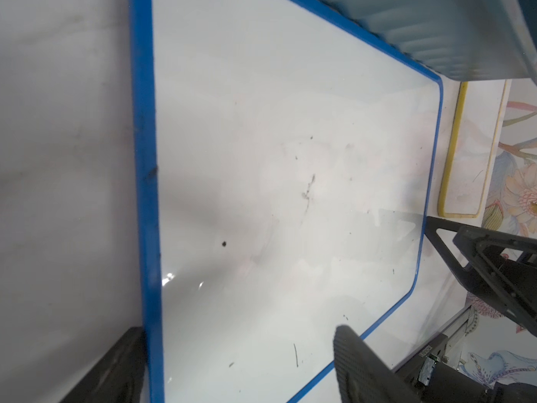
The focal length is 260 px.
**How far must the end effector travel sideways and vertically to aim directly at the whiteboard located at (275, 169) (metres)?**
right: 0.017, then up: 0.039

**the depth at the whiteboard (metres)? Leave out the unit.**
0.133

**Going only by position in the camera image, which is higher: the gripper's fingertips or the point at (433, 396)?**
the gripper's fingertips

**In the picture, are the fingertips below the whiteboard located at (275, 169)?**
yes

